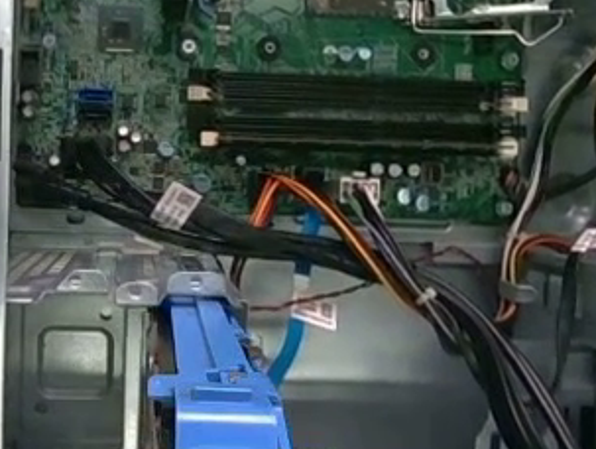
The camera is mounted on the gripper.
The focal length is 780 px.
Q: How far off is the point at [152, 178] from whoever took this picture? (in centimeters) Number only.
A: 36.9
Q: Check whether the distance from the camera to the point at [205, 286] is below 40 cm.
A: Yep
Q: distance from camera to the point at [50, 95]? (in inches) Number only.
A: 14.0
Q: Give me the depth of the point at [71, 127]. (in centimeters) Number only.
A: 35.8
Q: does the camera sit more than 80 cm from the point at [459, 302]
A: Nope
